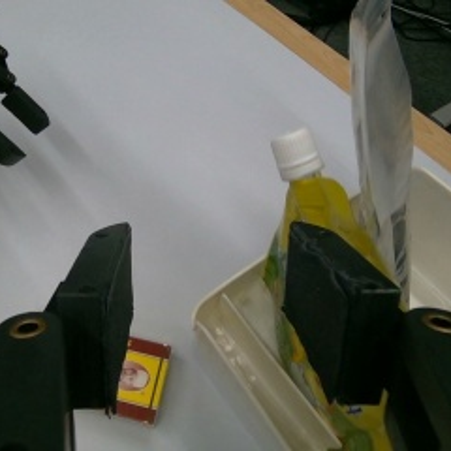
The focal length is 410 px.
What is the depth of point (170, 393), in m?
0.328
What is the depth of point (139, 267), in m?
0.382
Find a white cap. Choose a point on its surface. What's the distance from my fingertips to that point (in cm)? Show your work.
Where the fingertips would meet: at (208, 249), depth ≈ 11.2 cm
White cap: at (295, 149), depth ≈ 19.2 cm
Ahead = object depth − fingertip depth = 19.2 − 11.2 = 8.0 cm
Right of the fingertips ≈ 4.8 cm
Down from the fingertips ≈ -4.2 cm
Total distance = √(ahead² + right² + down²) = √(8.0² + 4.8² + (-4.2)²) = 10.2 cm
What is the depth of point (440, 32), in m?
1.688
